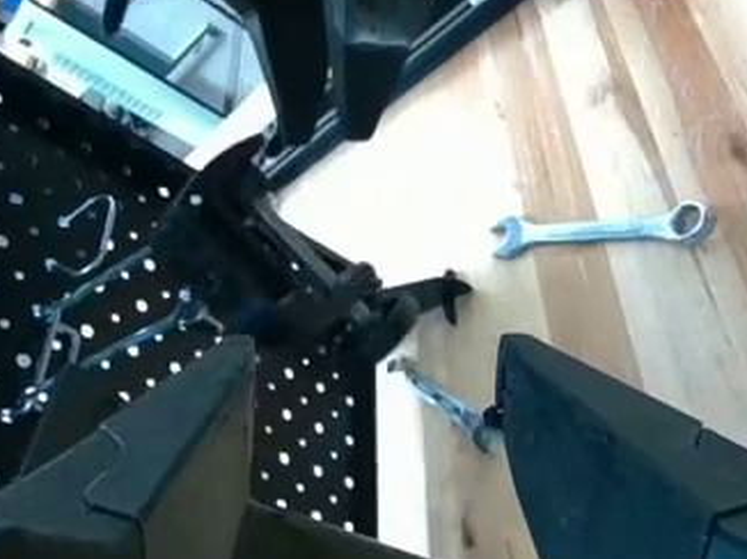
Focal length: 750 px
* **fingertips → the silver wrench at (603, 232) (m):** 0.328
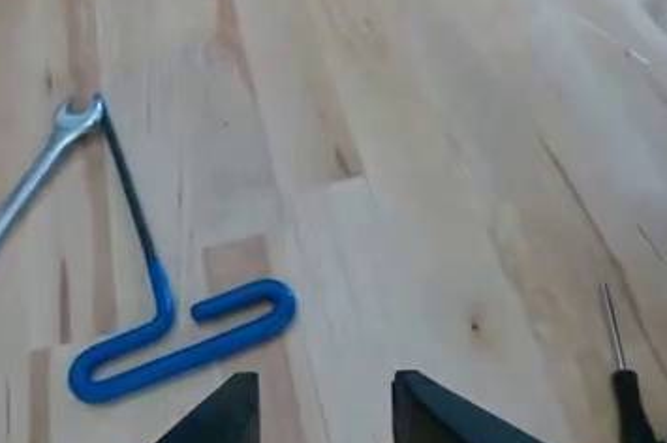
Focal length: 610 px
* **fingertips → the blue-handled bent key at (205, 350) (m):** 0.160
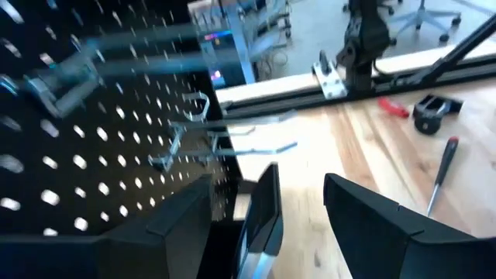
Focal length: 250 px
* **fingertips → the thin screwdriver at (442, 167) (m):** 0.418
